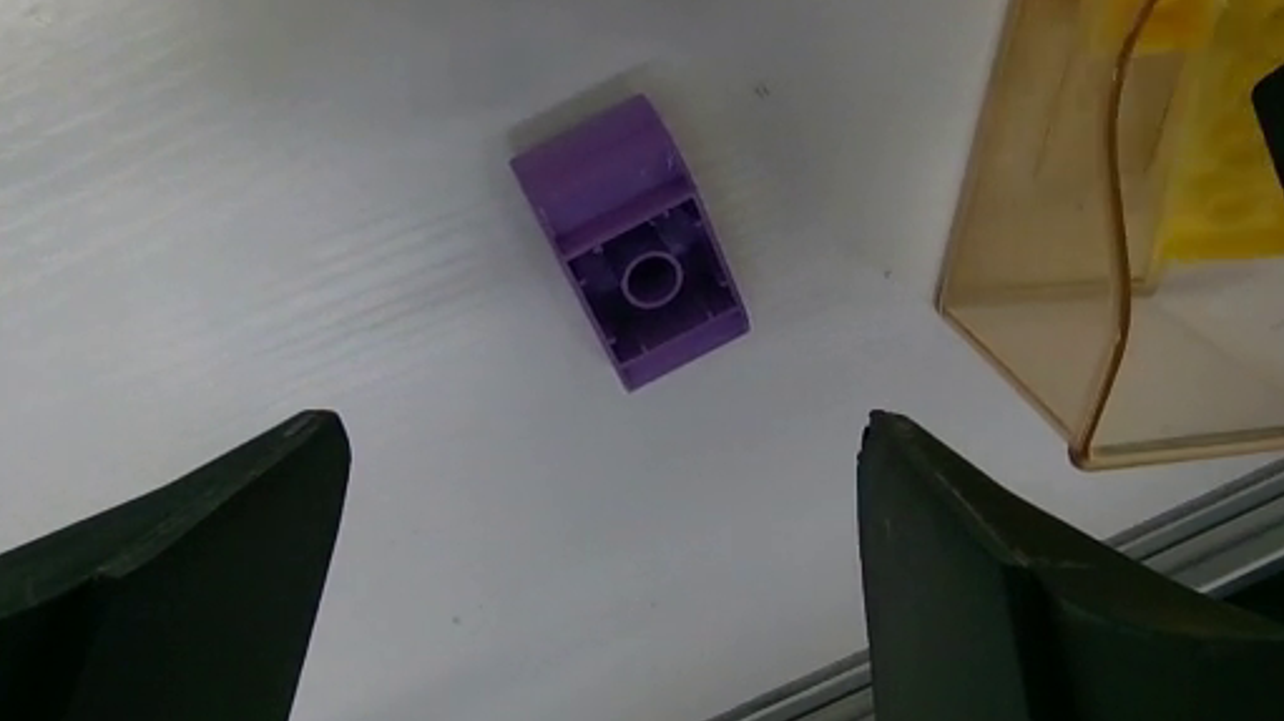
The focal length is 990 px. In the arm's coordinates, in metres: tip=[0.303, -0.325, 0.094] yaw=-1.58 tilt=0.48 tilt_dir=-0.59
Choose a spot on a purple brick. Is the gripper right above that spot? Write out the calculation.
Purple brick: pixel (631, 239)
Spot straight below the gripper: (486, 244)
Error right in the picture: about 0.027 m
Error up in the picture: about 0.005 m
Picture right, in the arm's axes = (cos(yaw), sin(yaw)) = (cos(-1.58), sin(-1.58)) = (-0.009, -1.000)
Picture up, in the arm's axes = (-sin(yaw), cos(yaw)) = (1.000, -0.009)
Move = error right * picture right + error up * picture up = 0.027 * (-0.009, -1.000) + 0.005 * (1.000, -0.009) = (0.005, -0.027) m
Target = tip + move = (0.303, -0.325) + (0.005, -0.027) = (0.308, -0.352) m
Distance to move = sqrt(0.005^2 + (-0.027)^2) = 0.027 m
Lined up (within 0.02 m)? 0.027 >= 0.02, so no
